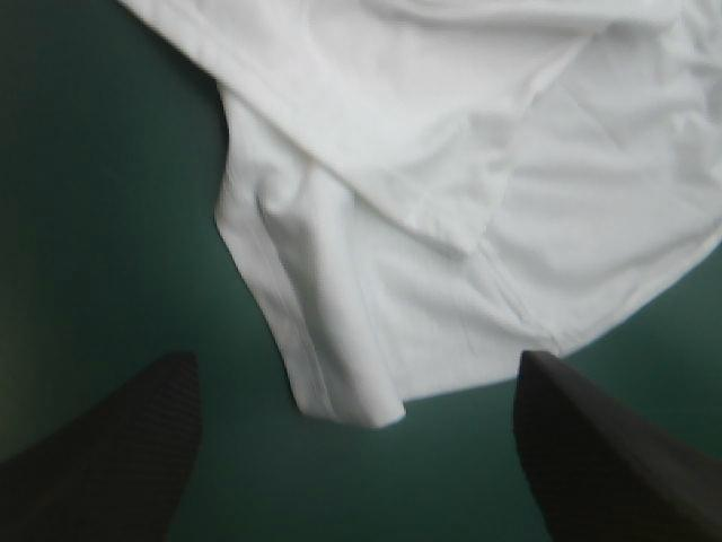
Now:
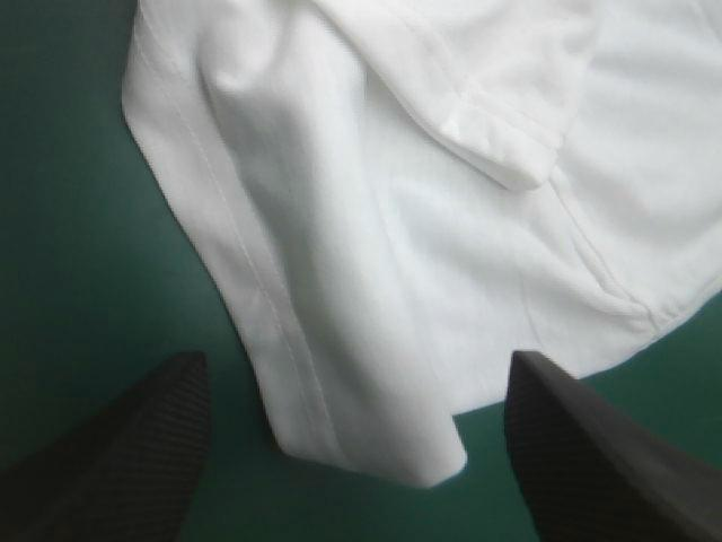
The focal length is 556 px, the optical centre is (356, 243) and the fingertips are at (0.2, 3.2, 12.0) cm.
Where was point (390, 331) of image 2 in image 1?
[362, 342]
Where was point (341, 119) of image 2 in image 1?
[336, 224]
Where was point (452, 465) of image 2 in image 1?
[393, 415]
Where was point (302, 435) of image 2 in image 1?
[312, 401]
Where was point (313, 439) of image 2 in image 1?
[317, 404]
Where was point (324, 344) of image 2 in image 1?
[323, 350]
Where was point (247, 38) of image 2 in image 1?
[283, 184]
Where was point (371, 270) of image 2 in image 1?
[352, 308]
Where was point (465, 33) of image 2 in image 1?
[418, 167]
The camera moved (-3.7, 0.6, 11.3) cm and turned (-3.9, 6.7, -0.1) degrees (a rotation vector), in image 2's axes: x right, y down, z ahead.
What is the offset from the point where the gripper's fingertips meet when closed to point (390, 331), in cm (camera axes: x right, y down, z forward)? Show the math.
Same point in image 1: (362, 342)
Lens distortion: small
With the camera's turn undone = (362, 342) rotated by (3.9, -6.7, 0.1) degrees = (297, 304)
Shift in x = 297 − 390 = -93 px
Pixels from centre = 297 − 356 = -59 px
Depth = (focal length × move right − pixels from centre × move ahead) ÷ shift = (556 × (-3.7) − (-59) × 11.3) ÷ (-93) = (-2057.2 − (-666.7)) ÷ (-93) = -1390.5 ÷ (-93) = 15.0 cm
Right of the camera = (x − centre x) × depth ÷ focal length = (390 − 356) × 15.0 ÷ 556 = 0.9 cm
Down from the camera = (y − centre y) × depth ÷ focal length = (331 − 243) × 15.0 ÷ 556 = 2.4 cm
Offset = (right, down, depth) − fingertips = (0.9, 2.4, 15.0) − (0.2, 3.2, 12.0) = (0.7, -0.8, 3.0) cm
Would the fingertips close on that exact spot? no
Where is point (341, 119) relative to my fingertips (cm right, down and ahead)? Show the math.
Same point in image 1: (336, 224)
Lens distortion: small
With the camera's turn undone = (336, 224) rotated by (3.9, -6.7, 0.1) degrees = (270, 185)
Shift in x = 270 − 341 = -71 px
Pixels from centre = 270 − 356 = -86 px
Depth = (focal length × move right − pixels from centre × move ahead) ÷ shift = (556 × (-3.7) − (-86) × 11.3) ÷ (-71) = (-2057.2 − (-971.8)) ÷ (-71) = -1085.4 ÷ (-71) = 15.3 cm
Right of the camera = (x − centre x) × depth ÷ focal length = (341 − 356) × 15.3 ÷ 556 = -0.4 cm
Down from the camera = (y − centre y) × depth ÷ focal length = (119 − 243) × 15.3 ÷ 556 = -3.4 cm
Offset = (right, down, depth) − fingertips = (-0.4, -3.4, 15.3) − (0.2, 3.2, 12.0) = (-0.6, -6.6, 3.3) cm
Would the fingertips close on that exact spot? no
